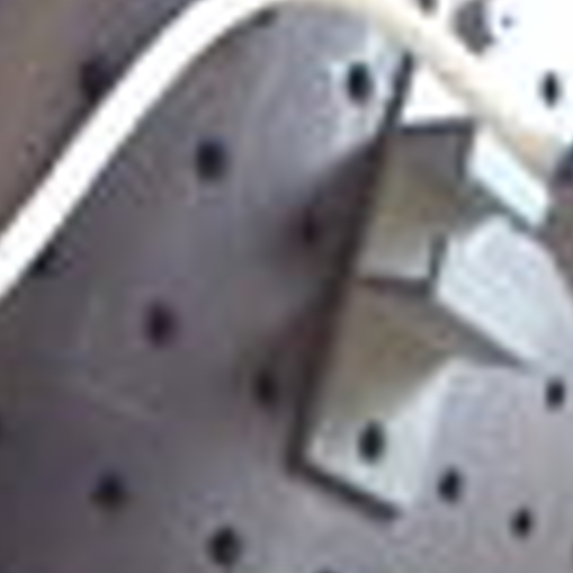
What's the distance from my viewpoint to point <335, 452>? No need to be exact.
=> Point <335, 452> sits about 18 centimetres away.
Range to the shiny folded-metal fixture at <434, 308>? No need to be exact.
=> The camera is 17 centimetres from the shiny folded-metal fixture at <434, 308>.
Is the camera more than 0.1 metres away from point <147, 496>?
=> yes
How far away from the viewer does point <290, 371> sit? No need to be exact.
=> I'd say 18 centimetres.
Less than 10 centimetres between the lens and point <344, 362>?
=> no
